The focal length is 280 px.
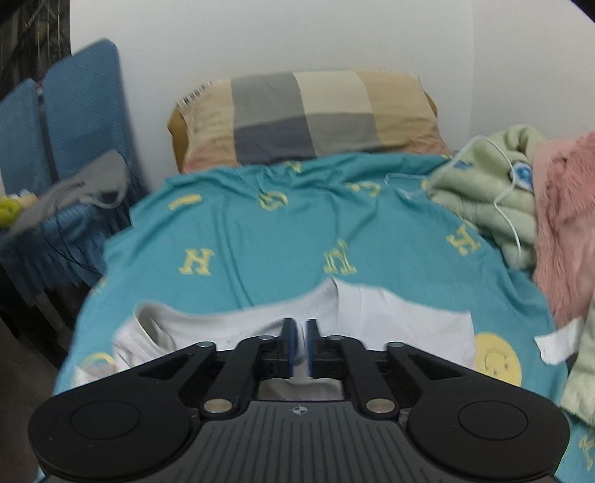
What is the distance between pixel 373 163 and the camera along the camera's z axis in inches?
19.76

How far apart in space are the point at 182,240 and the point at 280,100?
0.427m

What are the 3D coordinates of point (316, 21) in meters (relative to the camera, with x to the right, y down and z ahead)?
(0.051, -0.749, 0.632)

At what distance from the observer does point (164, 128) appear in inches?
31.20

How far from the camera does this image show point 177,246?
357 mm

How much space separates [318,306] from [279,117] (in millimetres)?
491

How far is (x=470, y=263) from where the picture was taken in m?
0.305

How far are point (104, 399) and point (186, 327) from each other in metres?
0.176

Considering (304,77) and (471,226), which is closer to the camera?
(471,226)

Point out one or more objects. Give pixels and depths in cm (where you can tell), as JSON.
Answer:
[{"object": "T-shirt", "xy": [391, 319], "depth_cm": 20.2}, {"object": "white cable", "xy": [495, 203]}, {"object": "checked pillow", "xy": [305, 115], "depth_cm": 57.3}, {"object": "blue chair", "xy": [74, 123]}]

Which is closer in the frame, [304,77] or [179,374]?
[179,374]

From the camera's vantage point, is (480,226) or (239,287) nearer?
(239,287)

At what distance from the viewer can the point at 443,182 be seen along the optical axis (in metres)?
0.437

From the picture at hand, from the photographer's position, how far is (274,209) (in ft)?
1.360

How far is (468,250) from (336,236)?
0.601 ft

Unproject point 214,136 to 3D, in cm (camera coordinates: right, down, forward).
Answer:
(-19.8, -28.2, 57.4)

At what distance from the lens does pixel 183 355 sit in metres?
0.086

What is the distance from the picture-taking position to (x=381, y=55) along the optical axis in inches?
27.93
